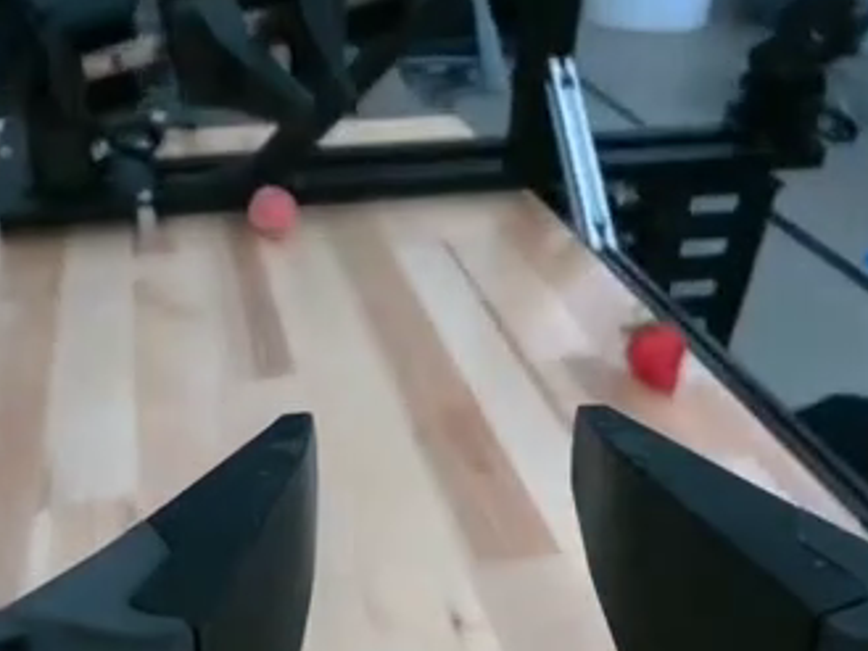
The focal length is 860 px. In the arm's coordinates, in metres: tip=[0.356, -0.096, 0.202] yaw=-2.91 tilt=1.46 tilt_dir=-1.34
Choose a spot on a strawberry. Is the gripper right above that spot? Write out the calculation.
Strawberry: at (658, 354)
Where the gripper would land: below the image
Offset right in the image ≈ 0.163 m
Offset up in the image ≈ 0.330 m
Image right, in the arm's axes = (cos(yaw), sin(yaw)) = (cos(-2.91), sin(-2.91)) = (-0.973, -0.230)
Image up, in the arm's axes = (-sin(yaw), cos(yaw)) = (0.230, -0.973)
Move = offset right × image right + offset up × image up = 0.163 × (-0.973, -0.230) + 0.330 × (0.230, -0.973) = (-0.083, -0.359) m
Target = tip + move = (0.356, -0.096) + (-0.083, -0.359) = (0.273, -0.455) m
Length of the move = √((-0.083)² + (-0.359)²) = 0.368 m
Lined up (within 0.02 m)? 0.368 ≥ 0.02, so no
